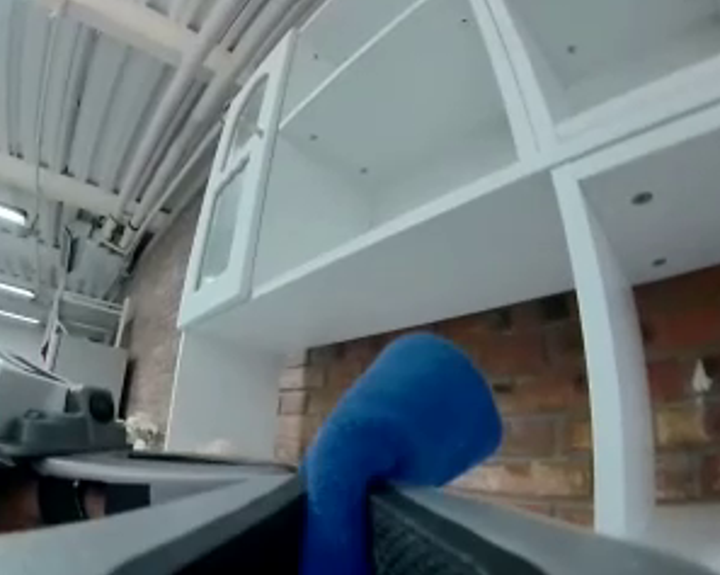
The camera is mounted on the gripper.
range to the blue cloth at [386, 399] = 11 centimeters
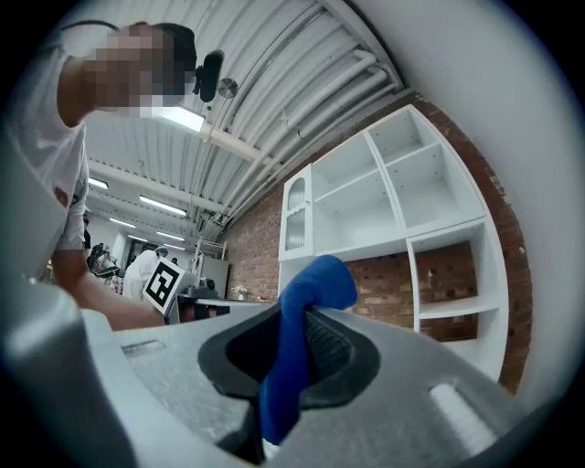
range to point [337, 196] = 74 centimeters
